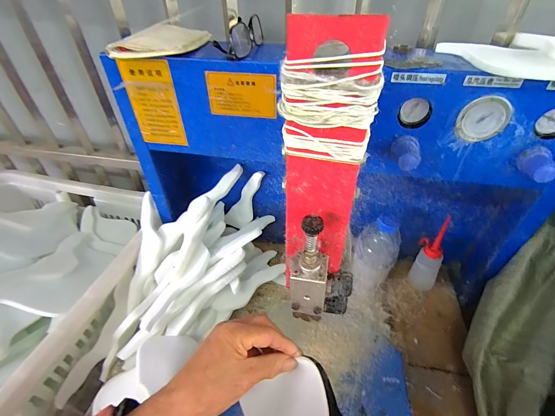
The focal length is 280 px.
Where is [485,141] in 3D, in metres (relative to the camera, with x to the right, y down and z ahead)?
(0.275, -0.087, 0.372)

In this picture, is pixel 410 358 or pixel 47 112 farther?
pixel 47 112

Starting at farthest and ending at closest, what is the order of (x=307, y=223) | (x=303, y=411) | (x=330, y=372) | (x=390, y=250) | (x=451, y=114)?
(x=390, y=250) → (x=330, y=372) → (x=451, y=114) → (x=303, y=411) → (x=307, y=223)

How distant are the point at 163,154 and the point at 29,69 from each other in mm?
371

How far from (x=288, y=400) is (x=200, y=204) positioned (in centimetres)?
36.4

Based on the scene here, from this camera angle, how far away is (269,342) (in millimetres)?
295

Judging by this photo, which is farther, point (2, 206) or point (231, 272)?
point (2, 206)

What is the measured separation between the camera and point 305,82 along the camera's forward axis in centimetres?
18.3

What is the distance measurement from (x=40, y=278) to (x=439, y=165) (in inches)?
27.82

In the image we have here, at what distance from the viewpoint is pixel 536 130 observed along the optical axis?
1.180ft

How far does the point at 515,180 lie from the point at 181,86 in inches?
19.73

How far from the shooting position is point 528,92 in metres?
0.329

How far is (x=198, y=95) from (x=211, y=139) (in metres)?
0.072

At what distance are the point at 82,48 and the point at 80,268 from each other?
43.2 cm

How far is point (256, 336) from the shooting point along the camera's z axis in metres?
0.291

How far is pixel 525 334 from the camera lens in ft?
1.359

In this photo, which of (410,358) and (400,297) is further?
(400,297)

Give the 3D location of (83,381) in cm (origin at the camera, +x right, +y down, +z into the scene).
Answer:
(-34.2, 30.6, 49.5)

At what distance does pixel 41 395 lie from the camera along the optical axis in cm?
47.7

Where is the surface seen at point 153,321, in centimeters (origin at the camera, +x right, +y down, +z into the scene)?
(-19.9, 18.1, 45.1)

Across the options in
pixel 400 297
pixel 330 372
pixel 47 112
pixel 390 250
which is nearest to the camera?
pixel 330 372

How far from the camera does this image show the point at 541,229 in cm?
45.2

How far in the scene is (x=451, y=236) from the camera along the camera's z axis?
2.026 feet
